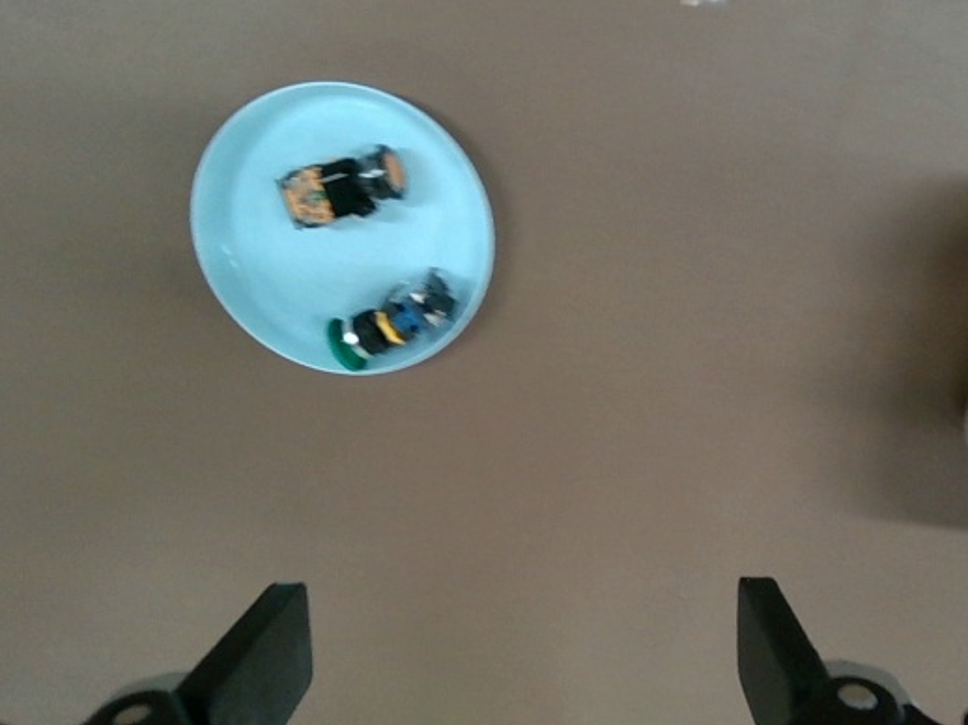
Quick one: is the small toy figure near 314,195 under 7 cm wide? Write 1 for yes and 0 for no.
1

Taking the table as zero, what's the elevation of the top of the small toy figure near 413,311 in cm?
3.9 cm.

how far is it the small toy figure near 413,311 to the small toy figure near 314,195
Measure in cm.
9.0 cm.

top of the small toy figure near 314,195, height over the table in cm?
3.1 cm.

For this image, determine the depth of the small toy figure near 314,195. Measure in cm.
42.9 cm.

